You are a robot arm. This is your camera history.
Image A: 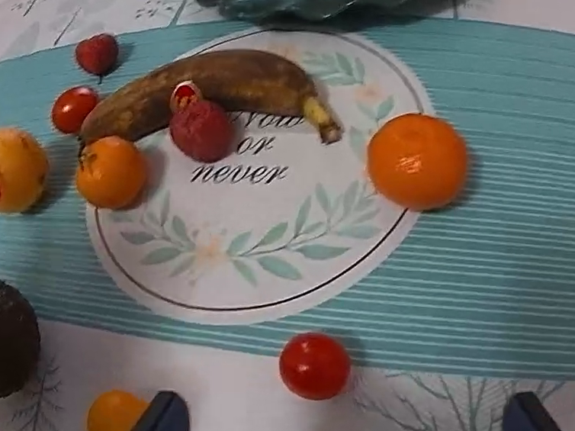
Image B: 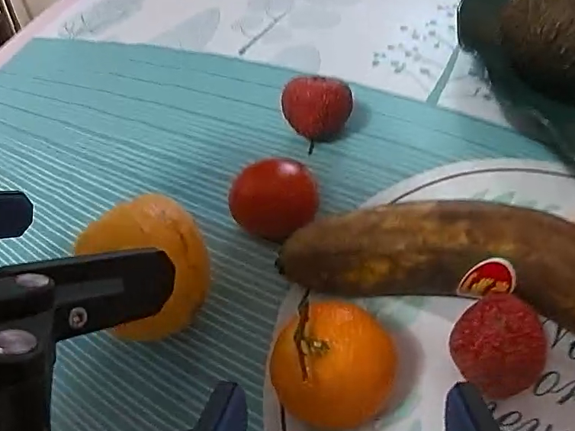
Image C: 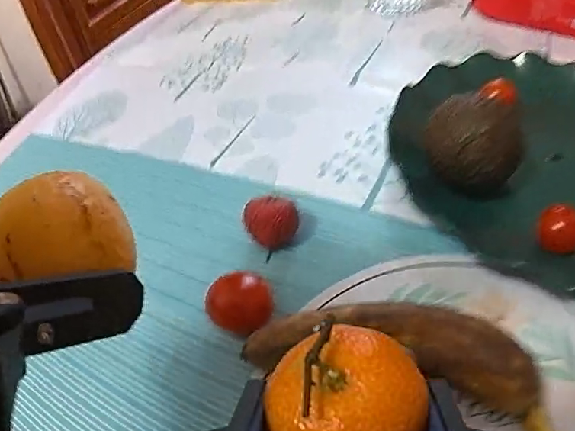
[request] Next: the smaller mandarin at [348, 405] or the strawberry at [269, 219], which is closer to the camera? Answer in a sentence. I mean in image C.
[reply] Between the smaller mandarin at [348, 405] and the strawberry at [269, 219], the one that comes first in depth is the smaller mandarin.
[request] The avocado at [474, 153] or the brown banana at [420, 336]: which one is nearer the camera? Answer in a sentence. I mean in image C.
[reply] Comparing the avocado at [474, 153] and the brown banana at [420, 336], the smaller distance from the camera belongs to the brown banana.
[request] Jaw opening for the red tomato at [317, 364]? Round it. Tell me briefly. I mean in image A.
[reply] The width of the red tomato at [317, 364] is 3cm.
